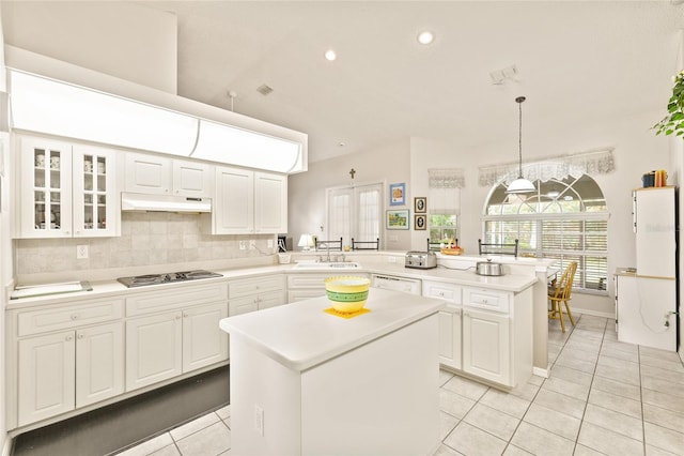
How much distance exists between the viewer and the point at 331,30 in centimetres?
252

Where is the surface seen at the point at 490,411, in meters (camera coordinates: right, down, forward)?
(1.10, 1.37, 2.25)

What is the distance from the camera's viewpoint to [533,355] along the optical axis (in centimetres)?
284

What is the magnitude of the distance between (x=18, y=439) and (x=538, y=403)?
12.0ft

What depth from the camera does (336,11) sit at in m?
2.30

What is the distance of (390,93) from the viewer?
3.65 meters

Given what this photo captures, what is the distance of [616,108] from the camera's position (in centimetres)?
405

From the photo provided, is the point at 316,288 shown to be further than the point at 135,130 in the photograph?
Yes

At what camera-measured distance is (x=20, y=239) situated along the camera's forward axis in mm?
2305

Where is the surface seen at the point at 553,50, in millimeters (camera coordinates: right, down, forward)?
(1923, -1612, 2744)

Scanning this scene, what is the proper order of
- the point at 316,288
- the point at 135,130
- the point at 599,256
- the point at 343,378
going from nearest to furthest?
the point at 343,378, the point at 135,130, the point at 316,288, the point at 599,256

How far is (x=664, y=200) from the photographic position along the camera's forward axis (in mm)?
3443

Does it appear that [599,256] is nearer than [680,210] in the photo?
No

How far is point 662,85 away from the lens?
11.1 ft

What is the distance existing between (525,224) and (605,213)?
109cm

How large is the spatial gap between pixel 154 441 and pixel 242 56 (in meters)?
3.17

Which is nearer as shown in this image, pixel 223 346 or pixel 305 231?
pixel 223 346

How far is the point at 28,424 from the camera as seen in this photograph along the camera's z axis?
1.94 meters

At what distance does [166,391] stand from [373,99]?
3.76 m

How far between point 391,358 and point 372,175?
4677 mm

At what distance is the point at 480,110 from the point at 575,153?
1.94 meters

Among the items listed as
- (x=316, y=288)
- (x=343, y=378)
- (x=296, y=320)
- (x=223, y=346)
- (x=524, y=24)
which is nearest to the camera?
(x=343, y=378)

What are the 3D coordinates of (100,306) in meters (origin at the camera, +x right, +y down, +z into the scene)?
(-1.76, 0.57, 2.20)
